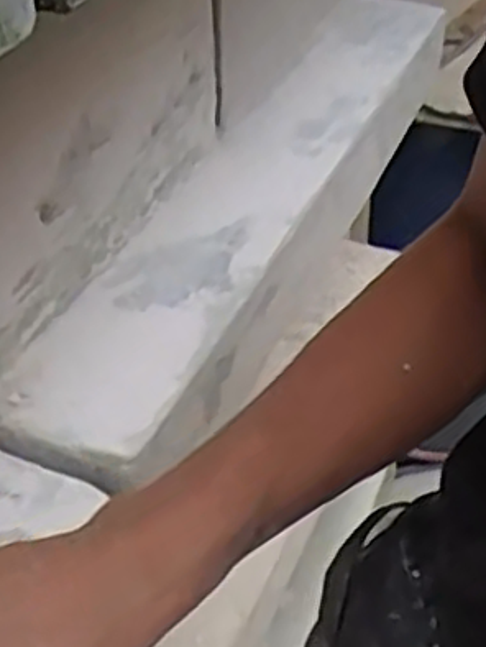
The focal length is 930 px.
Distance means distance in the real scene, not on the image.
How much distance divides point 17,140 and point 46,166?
0.04 metres

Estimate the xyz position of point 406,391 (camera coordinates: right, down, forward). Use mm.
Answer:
(68, 28, 388)

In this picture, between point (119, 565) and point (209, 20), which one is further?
point (209, 20)

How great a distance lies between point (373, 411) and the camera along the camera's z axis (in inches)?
14.75

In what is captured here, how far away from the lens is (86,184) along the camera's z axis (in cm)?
49.8

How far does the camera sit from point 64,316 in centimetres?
50.4

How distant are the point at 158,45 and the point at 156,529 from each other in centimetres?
32.5

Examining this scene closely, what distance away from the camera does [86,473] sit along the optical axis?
42.5cm

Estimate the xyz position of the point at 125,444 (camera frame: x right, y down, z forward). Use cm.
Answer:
(-5.4, 5.5, 43.3)

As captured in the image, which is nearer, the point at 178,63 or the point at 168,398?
the point at 168,398

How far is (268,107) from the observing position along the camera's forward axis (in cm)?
71.8

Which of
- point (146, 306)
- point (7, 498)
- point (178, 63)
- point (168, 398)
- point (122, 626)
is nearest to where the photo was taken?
point (122, 626)

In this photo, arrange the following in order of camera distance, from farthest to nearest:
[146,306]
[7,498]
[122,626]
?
[146,306], [7,498], [122,626]

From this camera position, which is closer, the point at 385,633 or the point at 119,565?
the point at 119,565

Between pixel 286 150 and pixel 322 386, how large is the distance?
324 mm

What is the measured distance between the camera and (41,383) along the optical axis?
46.4 cm

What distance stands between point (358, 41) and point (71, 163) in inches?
16.80

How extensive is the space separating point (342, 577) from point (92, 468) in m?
0.14

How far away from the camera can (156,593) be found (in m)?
0.30

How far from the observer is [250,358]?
555 mm

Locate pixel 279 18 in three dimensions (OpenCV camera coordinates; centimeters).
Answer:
(2.9, -24.2, 73.2)

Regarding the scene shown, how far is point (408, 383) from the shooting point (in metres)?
0.39

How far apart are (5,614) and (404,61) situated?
0.63 metres
